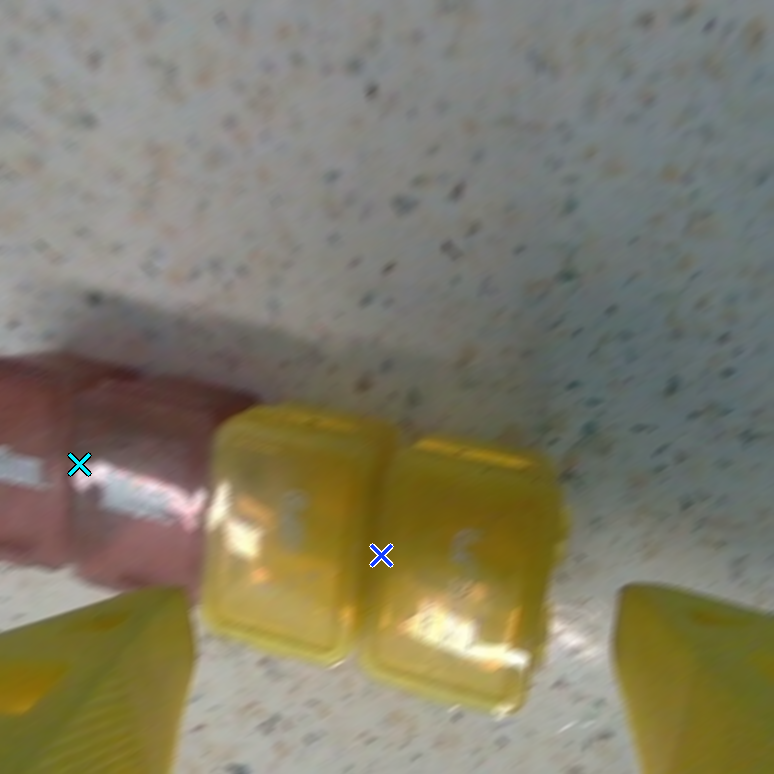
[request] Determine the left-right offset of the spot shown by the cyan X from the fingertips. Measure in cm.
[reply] 6.0 centimeters to the left
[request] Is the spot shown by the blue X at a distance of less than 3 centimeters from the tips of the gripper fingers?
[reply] yes
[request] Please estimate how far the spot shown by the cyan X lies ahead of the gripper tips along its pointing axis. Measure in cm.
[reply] 3.5 centimeters
